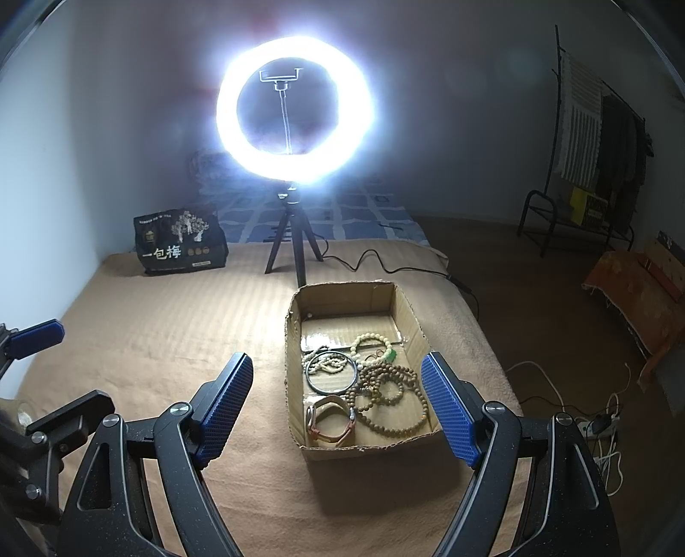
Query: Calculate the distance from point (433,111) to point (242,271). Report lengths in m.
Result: 1.537
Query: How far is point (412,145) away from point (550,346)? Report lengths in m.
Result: 1.382
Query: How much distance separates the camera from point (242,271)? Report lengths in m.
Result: 0.570
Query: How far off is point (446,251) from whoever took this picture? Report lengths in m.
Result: 1.354
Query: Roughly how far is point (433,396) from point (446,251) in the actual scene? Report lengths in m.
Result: 1.394
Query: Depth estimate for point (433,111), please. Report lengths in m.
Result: 1.321
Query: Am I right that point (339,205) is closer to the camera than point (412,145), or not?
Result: Yes
